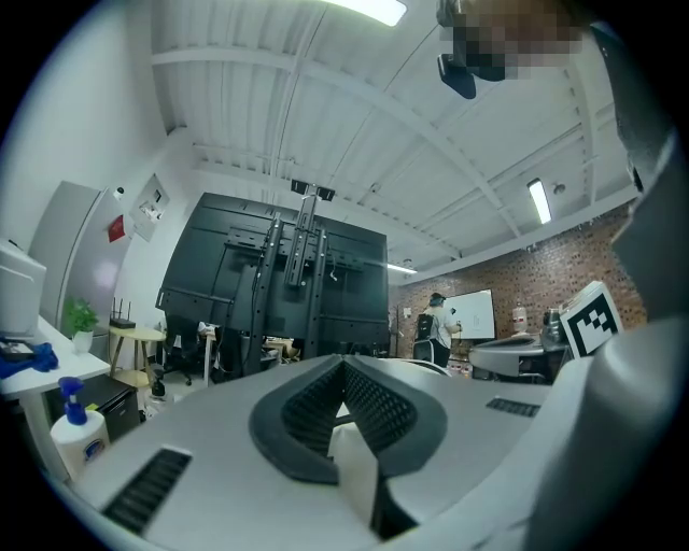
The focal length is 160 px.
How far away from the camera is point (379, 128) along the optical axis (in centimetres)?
140.2

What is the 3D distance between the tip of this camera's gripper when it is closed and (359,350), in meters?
2.521

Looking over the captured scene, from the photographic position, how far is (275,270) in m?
0.717

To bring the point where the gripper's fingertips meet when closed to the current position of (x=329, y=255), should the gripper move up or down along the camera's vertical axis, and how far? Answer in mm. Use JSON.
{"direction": "up", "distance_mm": 135}

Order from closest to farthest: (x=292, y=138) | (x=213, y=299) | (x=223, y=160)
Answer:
(x=213, y=299) → (x=292, y=138) → (x=223, y=160)

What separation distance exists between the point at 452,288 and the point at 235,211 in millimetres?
4705

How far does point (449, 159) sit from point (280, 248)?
226.7cm

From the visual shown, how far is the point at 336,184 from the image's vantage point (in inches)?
89.16

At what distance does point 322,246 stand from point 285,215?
33.4 cm

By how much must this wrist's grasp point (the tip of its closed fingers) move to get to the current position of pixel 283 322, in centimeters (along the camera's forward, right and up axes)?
(55.9, -27.5, -16.7)

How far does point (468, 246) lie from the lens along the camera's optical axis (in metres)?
3.600

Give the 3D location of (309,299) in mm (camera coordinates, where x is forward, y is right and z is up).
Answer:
(665, -148, -116)

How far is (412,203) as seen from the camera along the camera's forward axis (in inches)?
98.36

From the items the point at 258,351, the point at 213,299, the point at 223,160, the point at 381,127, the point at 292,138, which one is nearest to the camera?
the point at 258,351

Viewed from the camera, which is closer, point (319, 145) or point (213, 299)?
point (213, 299)

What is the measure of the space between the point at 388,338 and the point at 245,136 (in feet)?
8.410

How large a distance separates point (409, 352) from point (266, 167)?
5.549 meters

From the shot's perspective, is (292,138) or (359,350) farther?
(359,350)

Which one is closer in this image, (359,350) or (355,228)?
(355,228)

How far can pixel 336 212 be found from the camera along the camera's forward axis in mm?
2868

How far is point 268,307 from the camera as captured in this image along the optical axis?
0.669 meters

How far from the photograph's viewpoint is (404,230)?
3027 mm

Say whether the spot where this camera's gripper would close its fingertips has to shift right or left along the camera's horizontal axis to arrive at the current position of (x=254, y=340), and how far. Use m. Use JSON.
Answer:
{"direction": "left", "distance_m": 0.337}

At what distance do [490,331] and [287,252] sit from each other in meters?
3.540

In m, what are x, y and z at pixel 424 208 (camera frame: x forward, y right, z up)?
(2.561, 1.391, 1.116)

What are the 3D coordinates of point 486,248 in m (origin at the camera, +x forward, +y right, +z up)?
(3.427, 3.677, 0.627)

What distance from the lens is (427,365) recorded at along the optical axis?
256 mm
